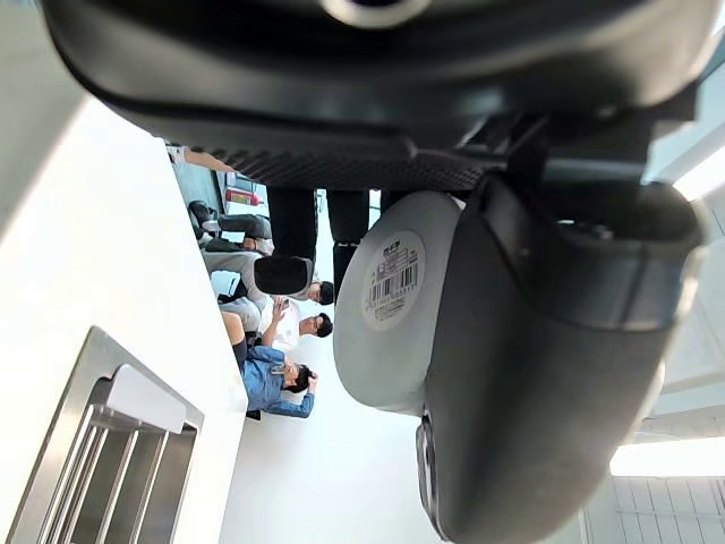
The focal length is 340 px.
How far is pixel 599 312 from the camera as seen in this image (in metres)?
0.042

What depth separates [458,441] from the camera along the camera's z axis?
0.203 feet

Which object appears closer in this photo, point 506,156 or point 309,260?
point 506,156

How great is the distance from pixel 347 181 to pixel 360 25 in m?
0.056

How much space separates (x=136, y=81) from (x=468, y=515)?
3.44 inches

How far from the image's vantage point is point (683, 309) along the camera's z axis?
0.043 meters

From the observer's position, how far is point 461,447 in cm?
6.1

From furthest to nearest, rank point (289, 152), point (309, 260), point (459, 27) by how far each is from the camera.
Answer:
point (309, 260) > point (289, 152) > point (459, 27)

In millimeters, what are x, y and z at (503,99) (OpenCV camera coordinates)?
(16, -25, 45)

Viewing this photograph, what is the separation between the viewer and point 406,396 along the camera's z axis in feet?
0.263

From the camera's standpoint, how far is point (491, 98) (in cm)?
4.5

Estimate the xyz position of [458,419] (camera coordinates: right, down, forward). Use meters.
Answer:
(0.014, 0.024, 0.061)

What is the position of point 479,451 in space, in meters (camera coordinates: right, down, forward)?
(0.017, 0.027, 0.057)

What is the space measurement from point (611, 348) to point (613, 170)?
2.4 cm

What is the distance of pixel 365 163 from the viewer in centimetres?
7.9

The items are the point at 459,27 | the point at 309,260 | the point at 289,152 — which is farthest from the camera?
the point at 309,260

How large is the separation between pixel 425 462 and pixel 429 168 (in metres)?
0.067

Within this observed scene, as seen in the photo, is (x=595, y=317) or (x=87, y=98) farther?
(x=87, y=98)

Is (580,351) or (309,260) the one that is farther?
(309,260)

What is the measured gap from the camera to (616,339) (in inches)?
1.72

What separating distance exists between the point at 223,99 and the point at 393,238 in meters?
0.059

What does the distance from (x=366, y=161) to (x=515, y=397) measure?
0.058 m

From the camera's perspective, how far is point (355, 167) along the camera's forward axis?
83mm
